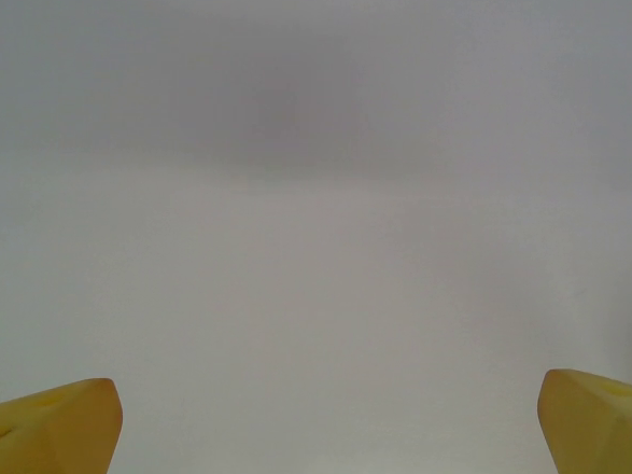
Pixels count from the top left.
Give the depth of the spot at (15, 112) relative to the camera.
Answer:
26.1cm
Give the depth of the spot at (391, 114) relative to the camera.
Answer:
26.9cm
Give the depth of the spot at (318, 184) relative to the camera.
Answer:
26.1cm
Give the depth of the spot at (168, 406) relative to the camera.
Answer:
23.9cm
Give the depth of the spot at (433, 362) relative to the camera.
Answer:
24.8cm
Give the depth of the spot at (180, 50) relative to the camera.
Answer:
27.0cm
